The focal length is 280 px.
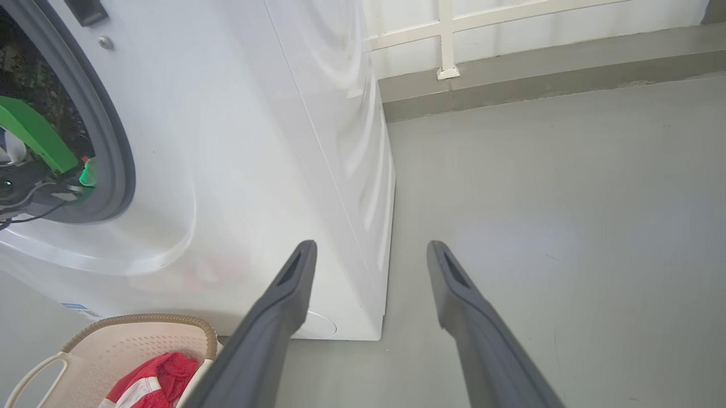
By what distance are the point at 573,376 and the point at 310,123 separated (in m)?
0.42

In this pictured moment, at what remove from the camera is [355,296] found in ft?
1.06

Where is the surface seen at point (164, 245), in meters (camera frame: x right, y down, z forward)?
(-0.232, 0.052, 0.320)

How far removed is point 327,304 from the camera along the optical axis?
1.117 ft

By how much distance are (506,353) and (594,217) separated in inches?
22.91

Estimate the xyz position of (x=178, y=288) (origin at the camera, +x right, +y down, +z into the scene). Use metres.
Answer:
(-0.242, 0.114, 0.360)

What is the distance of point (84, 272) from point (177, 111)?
36.3cm

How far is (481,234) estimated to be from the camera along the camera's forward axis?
0.54 m

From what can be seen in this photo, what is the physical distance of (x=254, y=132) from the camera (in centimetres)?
18.2

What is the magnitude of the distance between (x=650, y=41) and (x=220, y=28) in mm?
1199

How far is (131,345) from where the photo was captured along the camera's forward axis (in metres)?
0.45

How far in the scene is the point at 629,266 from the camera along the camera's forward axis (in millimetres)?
411

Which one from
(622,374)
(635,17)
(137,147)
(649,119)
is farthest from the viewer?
(635,17)

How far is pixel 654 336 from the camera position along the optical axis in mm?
330

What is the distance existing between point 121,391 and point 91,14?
53.6cm

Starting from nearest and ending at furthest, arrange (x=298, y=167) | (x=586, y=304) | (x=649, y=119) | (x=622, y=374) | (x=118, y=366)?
(x=298, y=167)
(x=622, y=374)
(x=586, y=304)
(x=118, y=366)
(x=649, y=119)

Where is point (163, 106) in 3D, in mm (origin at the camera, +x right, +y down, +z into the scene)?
(-136, -65, 186)

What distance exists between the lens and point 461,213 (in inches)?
23.18

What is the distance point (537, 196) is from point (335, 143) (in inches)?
19.05

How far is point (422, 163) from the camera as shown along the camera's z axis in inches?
29.32

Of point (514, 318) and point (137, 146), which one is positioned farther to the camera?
point (514, 318)

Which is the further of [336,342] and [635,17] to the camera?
[635,17]

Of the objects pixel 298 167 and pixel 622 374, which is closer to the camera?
pixel 298 167
